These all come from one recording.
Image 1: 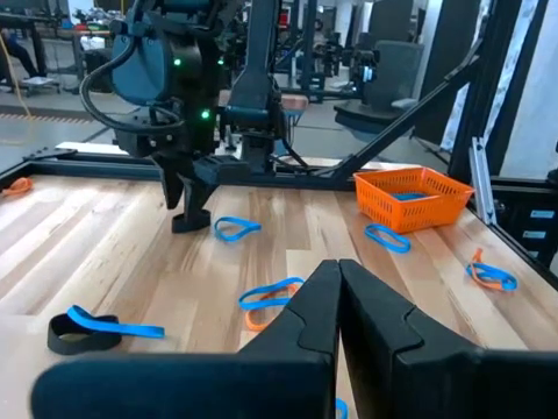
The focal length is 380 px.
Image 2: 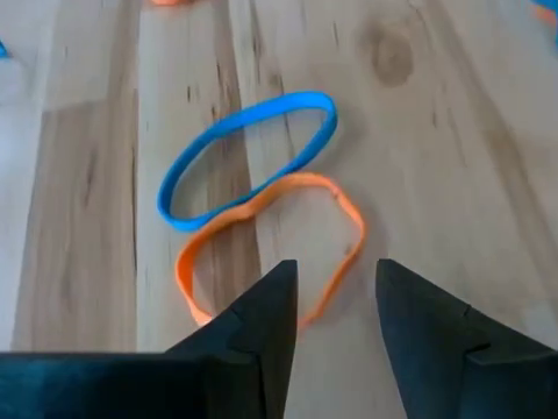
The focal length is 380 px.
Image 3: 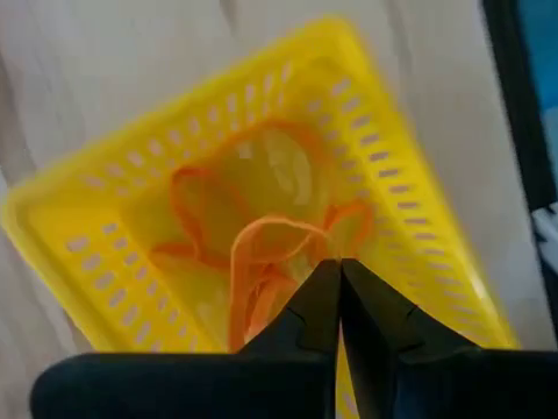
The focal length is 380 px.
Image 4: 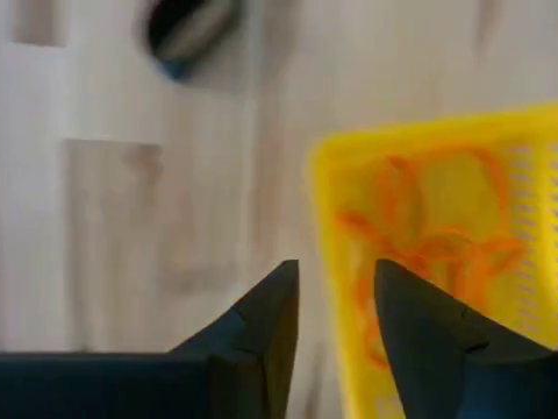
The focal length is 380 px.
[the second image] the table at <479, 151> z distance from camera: 0.131 m.
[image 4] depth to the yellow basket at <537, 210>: 0.166 m.
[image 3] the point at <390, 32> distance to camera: 0.172 m.
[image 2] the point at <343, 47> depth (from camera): 0.160 m.
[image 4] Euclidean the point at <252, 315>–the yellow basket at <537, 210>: 0.159 m.
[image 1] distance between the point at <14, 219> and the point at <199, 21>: 0.346 m.
